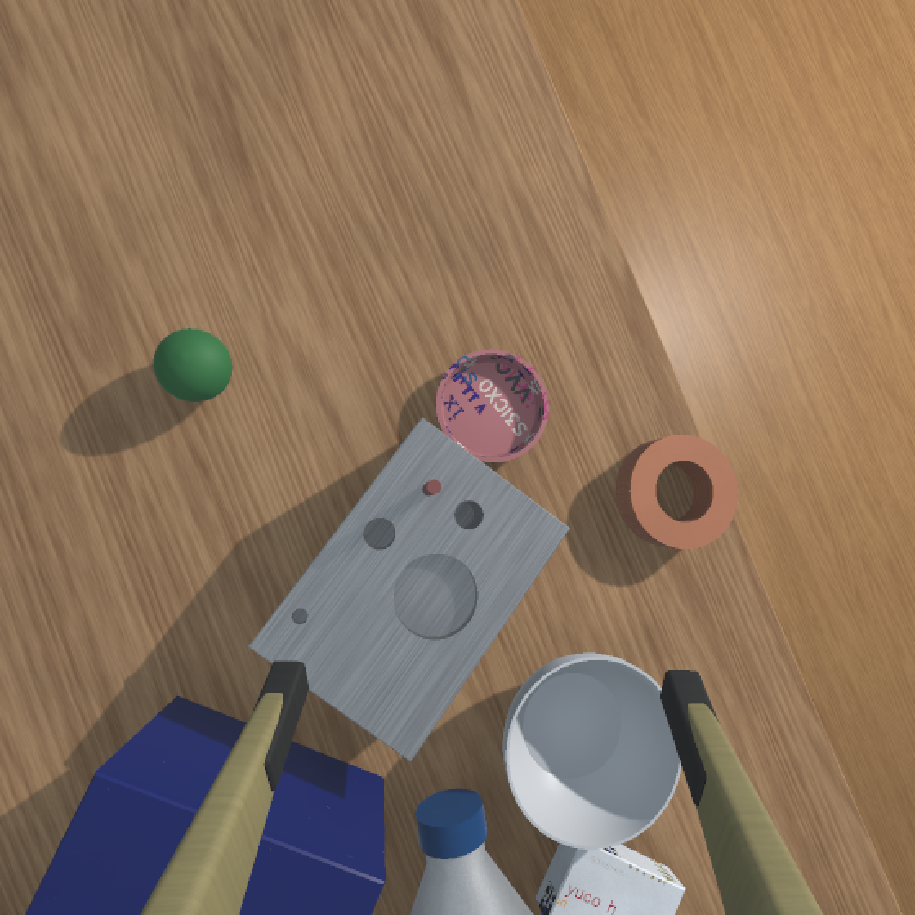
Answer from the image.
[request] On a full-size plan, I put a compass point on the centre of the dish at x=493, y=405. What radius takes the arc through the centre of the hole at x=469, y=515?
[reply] 2 inches
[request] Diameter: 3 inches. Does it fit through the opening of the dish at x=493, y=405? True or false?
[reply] False
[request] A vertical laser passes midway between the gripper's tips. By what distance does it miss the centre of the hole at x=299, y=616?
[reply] 2 inches
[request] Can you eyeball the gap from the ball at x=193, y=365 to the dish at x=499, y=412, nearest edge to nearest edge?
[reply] 4 inches
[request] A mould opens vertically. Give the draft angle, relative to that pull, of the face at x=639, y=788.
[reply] 22 degrees
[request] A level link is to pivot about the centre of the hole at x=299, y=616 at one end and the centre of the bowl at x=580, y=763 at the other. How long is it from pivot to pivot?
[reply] 6 inches
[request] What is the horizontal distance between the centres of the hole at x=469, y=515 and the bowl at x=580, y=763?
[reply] 5 inches
